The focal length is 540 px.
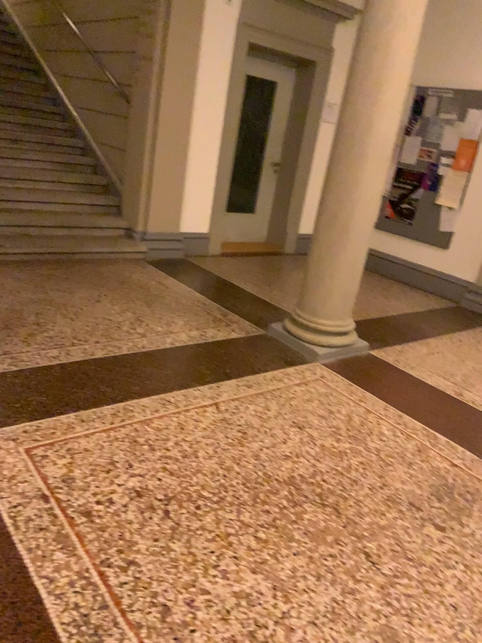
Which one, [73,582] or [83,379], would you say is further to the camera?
[83,379]

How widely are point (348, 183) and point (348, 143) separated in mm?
242

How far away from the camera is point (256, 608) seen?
5.43 ft

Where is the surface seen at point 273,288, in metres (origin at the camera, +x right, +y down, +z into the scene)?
(0.31, -0.24, 4.97)

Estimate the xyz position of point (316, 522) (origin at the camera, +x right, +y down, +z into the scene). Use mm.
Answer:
(295, 804, 2072)

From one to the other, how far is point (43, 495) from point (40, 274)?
9.08 ft

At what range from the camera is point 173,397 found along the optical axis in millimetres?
2805

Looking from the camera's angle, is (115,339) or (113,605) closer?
(113,605)

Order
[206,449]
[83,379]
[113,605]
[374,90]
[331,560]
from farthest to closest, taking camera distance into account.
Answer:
[374,90] → [83,379] → [206,449] → [331,560] → [113,605]

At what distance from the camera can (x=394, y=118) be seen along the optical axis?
3.27 m

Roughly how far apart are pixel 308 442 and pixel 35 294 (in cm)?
237

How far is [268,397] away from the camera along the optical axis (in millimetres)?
2982

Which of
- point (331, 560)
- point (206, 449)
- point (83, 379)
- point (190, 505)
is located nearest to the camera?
point (331, 560)

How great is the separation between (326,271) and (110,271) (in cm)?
206

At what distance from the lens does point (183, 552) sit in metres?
1.82

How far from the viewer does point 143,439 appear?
7.86ft

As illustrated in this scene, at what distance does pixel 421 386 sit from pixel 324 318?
0.78 m

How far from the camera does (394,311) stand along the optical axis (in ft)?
16.2

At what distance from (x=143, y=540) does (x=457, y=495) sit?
1426mm

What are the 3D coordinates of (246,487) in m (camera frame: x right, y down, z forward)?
(0.02, 0.71, 2.20)

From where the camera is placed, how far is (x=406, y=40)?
311 cm

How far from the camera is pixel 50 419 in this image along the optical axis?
7.90 feet

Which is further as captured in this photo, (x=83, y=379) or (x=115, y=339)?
(x=115, y=339)
